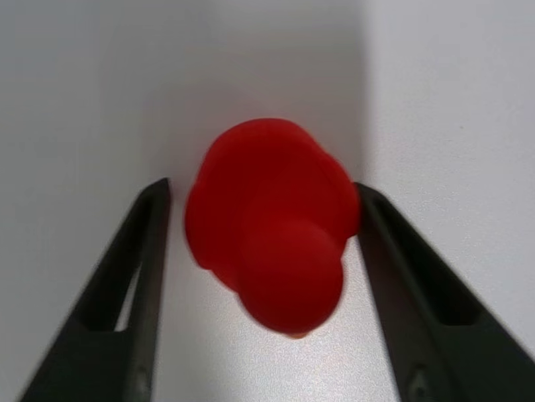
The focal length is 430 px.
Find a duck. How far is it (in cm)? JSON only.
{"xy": [273, 227], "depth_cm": 9.6}
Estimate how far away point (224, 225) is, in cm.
10.6
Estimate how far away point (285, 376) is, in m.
0.15
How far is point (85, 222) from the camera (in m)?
0.13
